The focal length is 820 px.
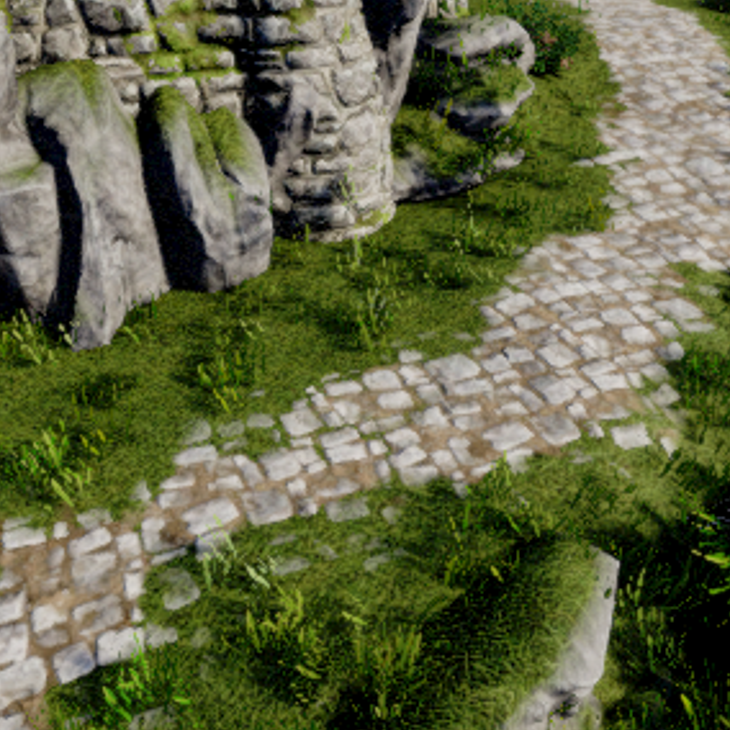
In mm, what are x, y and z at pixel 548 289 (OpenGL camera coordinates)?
(2063, 917, -9588)

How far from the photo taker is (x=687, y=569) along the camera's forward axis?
6.78 m

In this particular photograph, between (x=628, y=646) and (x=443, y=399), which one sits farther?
(x=443, y=399)

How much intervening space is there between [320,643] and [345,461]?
6.04 ft

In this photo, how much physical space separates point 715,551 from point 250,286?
5.34 metres

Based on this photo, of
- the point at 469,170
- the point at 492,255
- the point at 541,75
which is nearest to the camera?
the point at 492,255

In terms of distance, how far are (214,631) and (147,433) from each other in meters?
2.24

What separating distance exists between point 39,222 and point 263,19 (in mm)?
3483

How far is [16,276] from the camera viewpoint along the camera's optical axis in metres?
8.36

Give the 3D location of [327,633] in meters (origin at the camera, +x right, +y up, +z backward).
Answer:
(-0.29, -1.84, -5.96)

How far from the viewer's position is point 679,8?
1811 cm

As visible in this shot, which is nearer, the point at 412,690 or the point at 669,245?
the point at 412,690

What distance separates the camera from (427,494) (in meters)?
7.10

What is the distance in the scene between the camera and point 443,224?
1087 centimetres

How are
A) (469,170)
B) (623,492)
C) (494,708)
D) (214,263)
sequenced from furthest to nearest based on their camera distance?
1. (469,170)
2. (214,263)
3. (623,492)
4. (494,708)

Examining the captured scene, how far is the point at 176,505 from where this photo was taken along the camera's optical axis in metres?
6.90

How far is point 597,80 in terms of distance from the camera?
570 inches

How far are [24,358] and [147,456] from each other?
2063 mm

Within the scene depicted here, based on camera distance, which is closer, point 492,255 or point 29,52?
point 29,52

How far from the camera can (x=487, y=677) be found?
5445mm

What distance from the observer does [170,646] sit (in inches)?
230

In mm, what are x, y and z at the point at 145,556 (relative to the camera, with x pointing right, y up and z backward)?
(-1735, -1461, -6463)

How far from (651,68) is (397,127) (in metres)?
5.95
